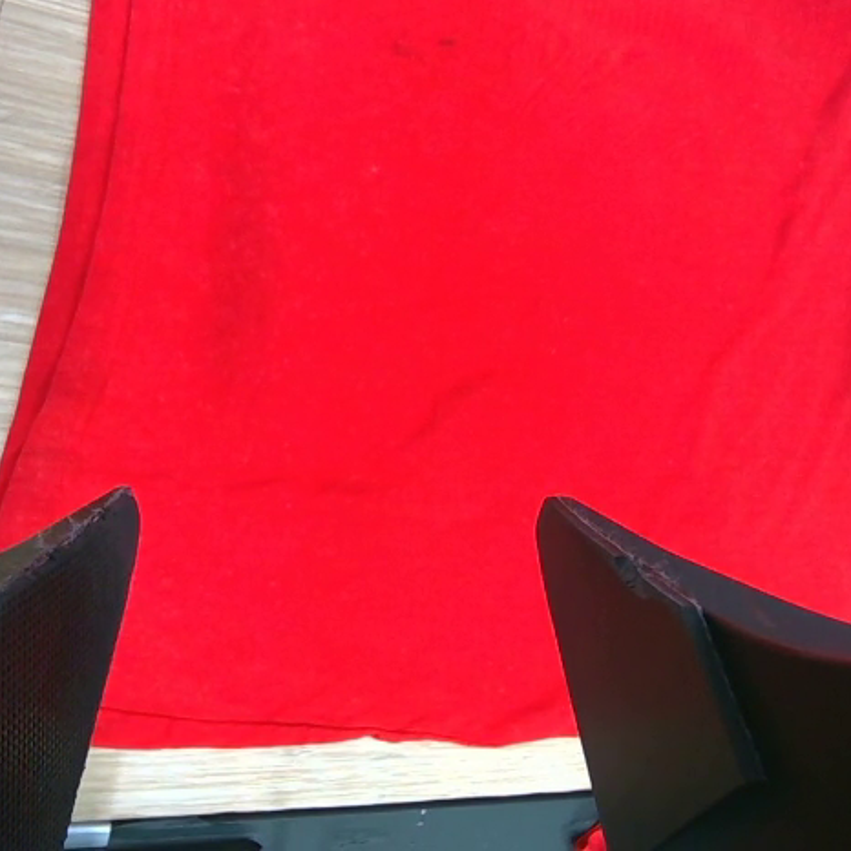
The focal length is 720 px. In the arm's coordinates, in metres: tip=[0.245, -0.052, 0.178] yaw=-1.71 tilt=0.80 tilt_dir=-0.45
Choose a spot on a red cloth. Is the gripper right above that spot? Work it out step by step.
Red cloth: pixel (428, 256)
Spot straight below the gripper: (229, 413)
Gap right in the image ≈ 0.090 m
Gap up in the image ≈ 0.067 m
Image right, in the arm's axes = (cos(yaw), sin(yaw)) = (cos(-1.71), sin(-1.71)) = (-0.139, -0.990)
Image up, in the arm's axes = (-sin(yaw), cos(yaw)) = (0.990, -0.139)
Move = gap right · image right + gap up · image up = 0.090 · (-0.139, -0.990) + 0.067 · (0.990, -0.139) = (0.054, -0.098) m
Target = tip + move = (0.245, -0.052) + (0.054, -0.098) = (0.299, -0.150) m
Length of the move = √(0.054² + (-0.098)²) = 0.112 m
Lined up (within 0.02 m)? 0.112 ≥ 0.02, so no
